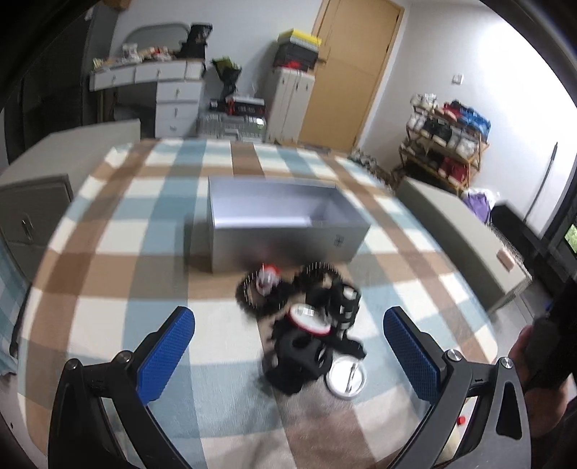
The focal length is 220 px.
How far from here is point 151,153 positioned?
395 millimetres

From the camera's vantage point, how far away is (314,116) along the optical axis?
2004 millimetres

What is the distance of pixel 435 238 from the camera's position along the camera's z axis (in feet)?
1.471

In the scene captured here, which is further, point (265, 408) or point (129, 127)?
point (129, 127)

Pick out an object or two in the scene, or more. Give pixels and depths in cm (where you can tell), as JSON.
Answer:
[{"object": "grey box", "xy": [284, 224]}, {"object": "bench", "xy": [119, 260], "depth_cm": 19.5}, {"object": "white disc", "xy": [346, 375], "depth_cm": 17.1}]

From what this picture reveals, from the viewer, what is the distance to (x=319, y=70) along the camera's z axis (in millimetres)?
1640

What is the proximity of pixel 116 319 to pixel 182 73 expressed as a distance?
1653 mm

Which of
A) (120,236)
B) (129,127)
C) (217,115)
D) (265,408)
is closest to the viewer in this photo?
(265,408)

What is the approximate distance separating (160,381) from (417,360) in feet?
0.329

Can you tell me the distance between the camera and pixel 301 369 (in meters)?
0.142

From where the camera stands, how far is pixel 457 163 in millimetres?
1085

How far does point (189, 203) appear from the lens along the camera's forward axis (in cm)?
30.0

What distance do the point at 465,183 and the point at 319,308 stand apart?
5.083ft

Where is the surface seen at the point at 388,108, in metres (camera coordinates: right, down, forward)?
(1.071, -1.487, 1.865)

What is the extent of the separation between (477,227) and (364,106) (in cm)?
216.5

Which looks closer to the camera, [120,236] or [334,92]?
[120,236]

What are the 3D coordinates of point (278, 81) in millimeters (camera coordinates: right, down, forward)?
(-78, -1204, 1289)

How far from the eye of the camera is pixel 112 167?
32.4 cm
